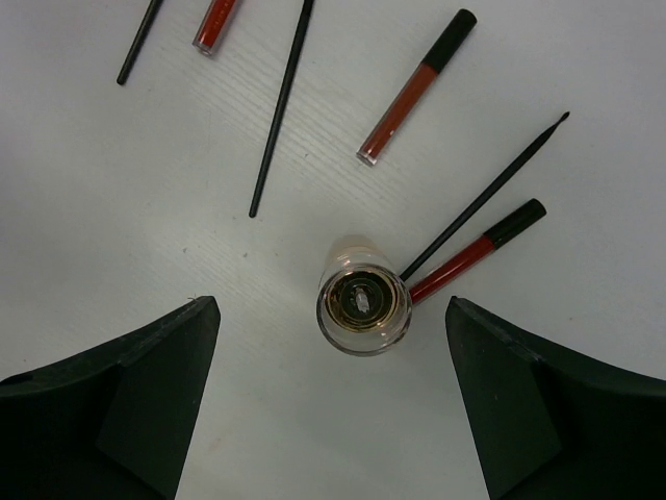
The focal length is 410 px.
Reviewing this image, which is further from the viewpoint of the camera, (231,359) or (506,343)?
(231,359)

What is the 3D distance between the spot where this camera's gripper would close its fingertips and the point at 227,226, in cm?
13.2

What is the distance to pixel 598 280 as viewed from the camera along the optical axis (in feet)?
0.854

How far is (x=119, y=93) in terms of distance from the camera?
251 millimetres

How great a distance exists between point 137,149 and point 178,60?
0.196 feet

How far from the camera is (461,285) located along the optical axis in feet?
0.859

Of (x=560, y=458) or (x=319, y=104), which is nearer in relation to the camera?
(x=560, y=458)

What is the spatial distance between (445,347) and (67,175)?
0.873 ft

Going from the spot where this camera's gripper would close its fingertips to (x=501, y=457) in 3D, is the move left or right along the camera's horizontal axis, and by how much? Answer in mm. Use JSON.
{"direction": "right", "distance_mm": 42}

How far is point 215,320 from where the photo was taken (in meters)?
0.149

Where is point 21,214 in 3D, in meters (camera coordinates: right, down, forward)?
(-0.198, -0.022, 0.260)

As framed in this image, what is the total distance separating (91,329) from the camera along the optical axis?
0.879 ft

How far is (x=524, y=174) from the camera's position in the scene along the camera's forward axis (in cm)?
25.4

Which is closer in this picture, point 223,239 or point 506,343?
point 506,343

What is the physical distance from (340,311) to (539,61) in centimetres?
20.4

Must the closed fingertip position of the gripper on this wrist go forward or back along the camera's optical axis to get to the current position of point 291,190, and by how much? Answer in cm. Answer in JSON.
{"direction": "forward", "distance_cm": 10.7}

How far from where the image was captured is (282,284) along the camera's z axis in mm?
263

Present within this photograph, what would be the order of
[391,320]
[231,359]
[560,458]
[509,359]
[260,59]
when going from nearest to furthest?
[560,458] < [509,359] < [391,320] < [260,59] < [231,359]

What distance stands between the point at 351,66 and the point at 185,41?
10.2 centimetres

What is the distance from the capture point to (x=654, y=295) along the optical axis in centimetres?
26.1

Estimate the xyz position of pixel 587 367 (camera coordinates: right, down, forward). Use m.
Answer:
(0.052, 0.024, 0.082)

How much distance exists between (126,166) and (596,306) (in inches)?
12.34

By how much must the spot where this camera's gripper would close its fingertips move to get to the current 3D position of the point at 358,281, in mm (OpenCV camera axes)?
(11, -8, 13)

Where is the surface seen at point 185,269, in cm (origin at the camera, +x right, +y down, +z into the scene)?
(-9.2, 1.3, 26.3)

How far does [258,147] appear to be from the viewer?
25.4cm

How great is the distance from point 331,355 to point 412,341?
0.176ft

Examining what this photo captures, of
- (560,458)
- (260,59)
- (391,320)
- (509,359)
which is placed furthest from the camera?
(260,59)
